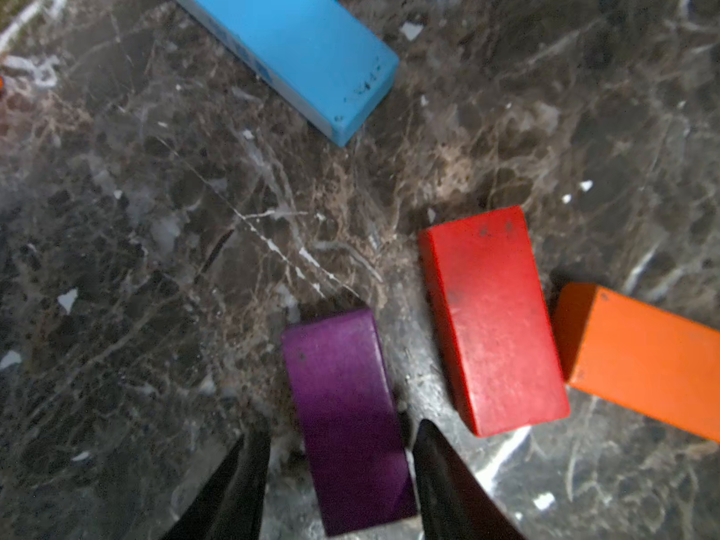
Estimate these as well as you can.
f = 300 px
How far is the point at (681, 46) from where the picture was taken (millimetres)? 113
I'm wondering how far the red block @ (491, 318) is from the purple block @ (346, 421). Give it in millimetres. 51
Where along the depth axis is the red block @ (491, 318), counting from the camera (millimetres)? 93
Judging from the image, how far is the orange block @ (673, 369) from the point at (403, 191) (millimetres)? 94
Based on this photo, what's the distance between the point at (62, 223) and the point at (681, 46) (millimetres)? 224
